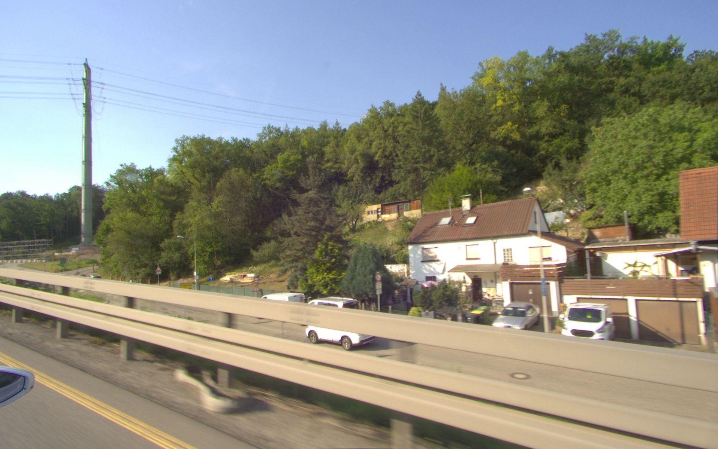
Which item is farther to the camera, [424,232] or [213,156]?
[213,156]

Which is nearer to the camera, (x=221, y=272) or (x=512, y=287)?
(x=512, y=287)

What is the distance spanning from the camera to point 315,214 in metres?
32.6

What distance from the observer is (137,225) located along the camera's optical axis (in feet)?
202

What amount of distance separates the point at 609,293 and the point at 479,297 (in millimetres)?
9848

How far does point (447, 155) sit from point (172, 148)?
51.1 m

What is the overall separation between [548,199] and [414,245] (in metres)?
23.7

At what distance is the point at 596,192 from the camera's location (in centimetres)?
3467

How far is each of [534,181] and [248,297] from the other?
4425 cm

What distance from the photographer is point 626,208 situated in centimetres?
3108

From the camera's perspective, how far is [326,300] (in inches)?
990

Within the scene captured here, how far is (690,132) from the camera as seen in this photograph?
30.9 meters

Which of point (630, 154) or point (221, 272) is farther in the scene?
point (221, 272)

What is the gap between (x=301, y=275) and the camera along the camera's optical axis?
96.7ft

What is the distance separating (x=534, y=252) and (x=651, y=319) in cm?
813

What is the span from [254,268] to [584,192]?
42.3m

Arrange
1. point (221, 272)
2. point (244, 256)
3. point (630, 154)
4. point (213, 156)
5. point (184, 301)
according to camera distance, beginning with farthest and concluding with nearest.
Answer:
point (213, 156)
point (244, 256)
point (221, 272)
point (184, 301)
point (630, 154)

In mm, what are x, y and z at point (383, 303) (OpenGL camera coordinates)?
(1905, -5553, -29498)

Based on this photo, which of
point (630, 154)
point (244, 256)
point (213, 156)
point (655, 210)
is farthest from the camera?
point (213, 156)

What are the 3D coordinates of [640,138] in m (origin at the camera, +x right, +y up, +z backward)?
(22.78, 7.24, -29.75)

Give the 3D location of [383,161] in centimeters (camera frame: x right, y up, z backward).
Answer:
(433, 1226, -6655)

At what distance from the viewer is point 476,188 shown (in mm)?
41565

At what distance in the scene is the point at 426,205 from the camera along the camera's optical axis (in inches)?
1749
